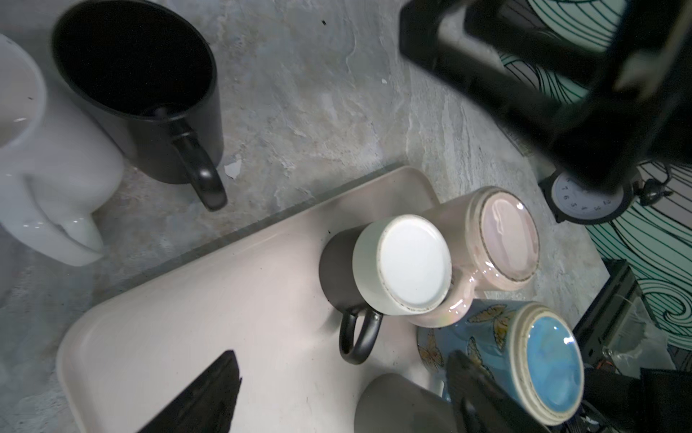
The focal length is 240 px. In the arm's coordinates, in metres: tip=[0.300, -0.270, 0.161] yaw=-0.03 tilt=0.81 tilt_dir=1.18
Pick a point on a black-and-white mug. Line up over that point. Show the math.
Black-and-white mug: pixel (402, 262)
Where the gripper would land: (282, 325)
Gap right in the picture ≈ 0.069 m
Gap up in the picture ≈ 0.046 m
Picture right, in the arm's axes = (cos(yaw), sin(yaw)) = (cos(-0.03), sin(-0.03)) = (1.000, -0.030)
Picture up, in the arm's axes = (-sin(yaw), cos(yaw)) = (0.030, 1.000)
Move = gap right × picture right + gap up × picture up = 0.069 × (1.000, -0.030) + 0.046 × (0.030, 1.000) = (0.070, 0.044) m
New position = tip + move = (0.300, -0.270) + (0.070, 0.044) = (0.370, -0.226) m
Distance to move = √(0.070² + 0.044²) = 0.083 m
Lined up to begin with (within 0.02 m)? 0.083 ≥ 0.02, so no
